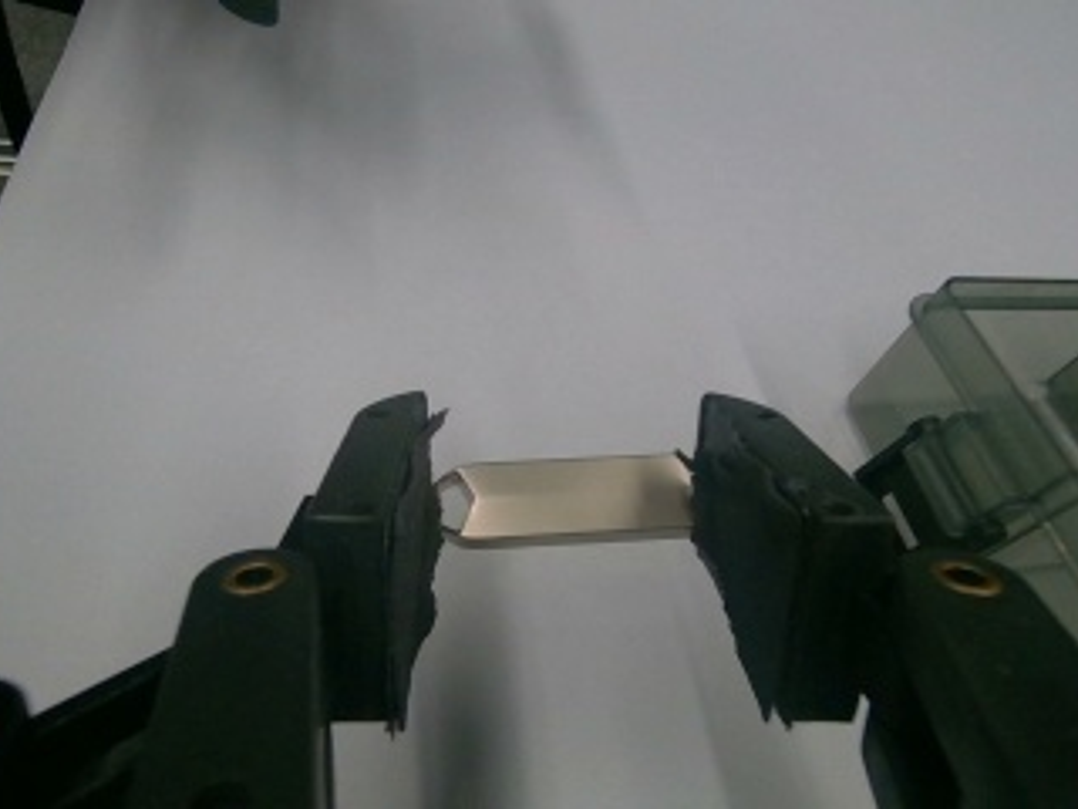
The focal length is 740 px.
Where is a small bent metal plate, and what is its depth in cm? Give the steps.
Pixel: (567, 500)
Opposite edges: (443, 507), (689, 495)
Size in pixels = sqrt((689 - 443)^2 + (507 - 495)^2) = 246 px
Physical size ≈ 3.1 cm
Depth = focal length * physical size / size in pixels = 740 * 3.1 / 246 = 9.3 cm
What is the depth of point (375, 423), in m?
0.090
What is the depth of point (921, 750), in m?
0.061
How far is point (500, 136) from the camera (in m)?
0.230
